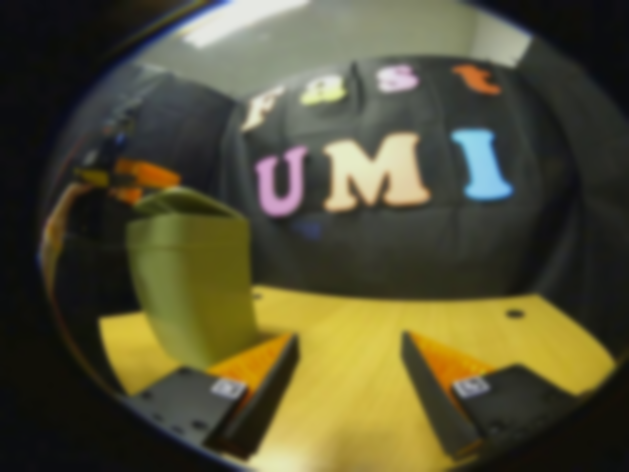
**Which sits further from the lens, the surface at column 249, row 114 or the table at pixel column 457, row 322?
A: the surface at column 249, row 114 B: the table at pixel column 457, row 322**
A

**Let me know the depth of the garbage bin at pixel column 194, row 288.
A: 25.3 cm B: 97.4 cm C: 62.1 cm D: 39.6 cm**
A

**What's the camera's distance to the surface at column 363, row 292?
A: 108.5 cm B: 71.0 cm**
B

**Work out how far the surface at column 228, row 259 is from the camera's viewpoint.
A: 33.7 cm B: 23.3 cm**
A

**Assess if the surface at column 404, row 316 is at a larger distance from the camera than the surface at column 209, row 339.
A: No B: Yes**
B

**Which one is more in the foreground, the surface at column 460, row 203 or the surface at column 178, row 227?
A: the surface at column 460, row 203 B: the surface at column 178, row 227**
B

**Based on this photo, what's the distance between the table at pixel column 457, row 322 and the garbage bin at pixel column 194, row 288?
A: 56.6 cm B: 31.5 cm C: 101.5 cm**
A

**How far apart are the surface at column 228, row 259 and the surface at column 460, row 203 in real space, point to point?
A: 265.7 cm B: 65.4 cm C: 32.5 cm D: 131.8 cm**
B

